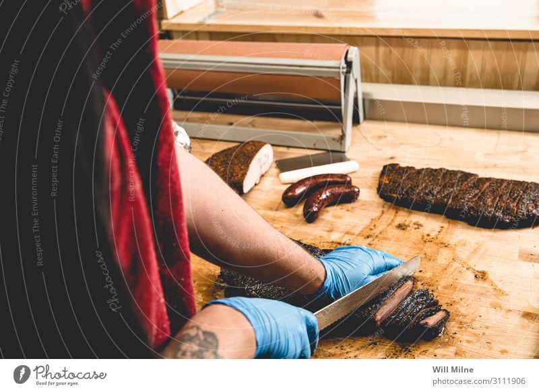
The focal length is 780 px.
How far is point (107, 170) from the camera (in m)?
0.834
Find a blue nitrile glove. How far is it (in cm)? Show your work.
Pixel: (278, 327)
Endpoints: (216, 300), (314, 347)
Size in pixels = √((314 - 216)² + (347 - 300)²) = 109 px
Physical size ≈ 13.7 cm
Distance = focal length × physical size / size in pixels = 780 × 13.7 / 109 = 98.0 cm
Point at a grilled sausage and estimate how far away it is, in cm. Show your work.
Pixel: (311, 186)
Endpoints: (282, 197), (349, 176)
Size in pixels = √((349 - 282)² + (197 - 176)²) = 70 px
Physical size ≈ 12.4 cm
Distance = focal length × physical size / size in pixels = 780 × 12.4 / 70 = 138.2 cm
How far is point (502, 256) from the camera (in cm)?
121.3
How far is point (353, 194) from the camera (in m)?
1.364
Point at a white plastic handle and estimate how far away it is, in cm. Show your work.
Pixel: (319, 171)
Endpoints: (279, 178), (358, 164)
Size in pixels = √((358 - 279)² + (178 - 164)²) = 80 px
Physical size ≈ 15.0 cm
Distance = focal length × physical size / size in pixels = 780 × 15.0 / 80 = 146.2 cm
